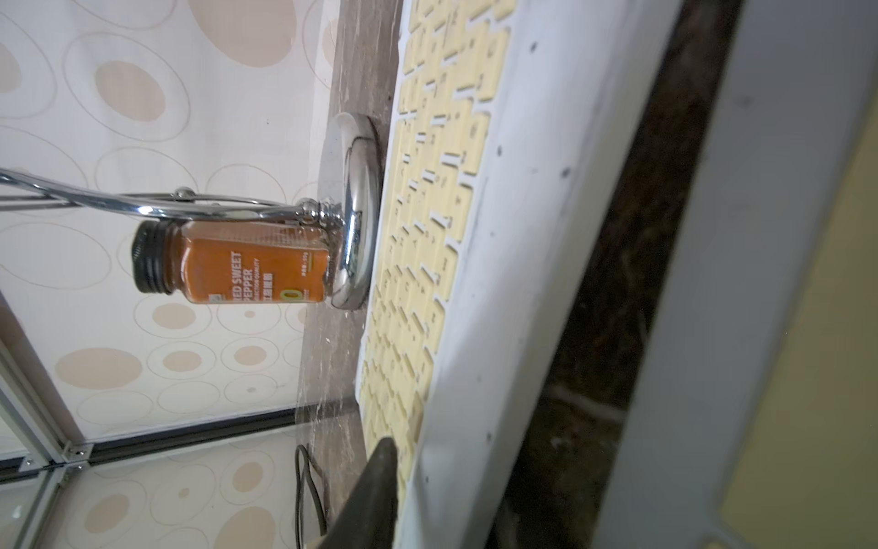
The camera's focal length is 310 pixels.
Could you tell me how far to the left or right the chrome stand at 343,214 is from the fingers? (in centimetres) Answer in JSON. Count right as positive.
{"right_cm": -6.4}
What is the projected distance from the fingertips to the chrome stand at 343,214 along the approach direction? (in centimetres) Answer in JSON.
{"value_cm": 13.4}
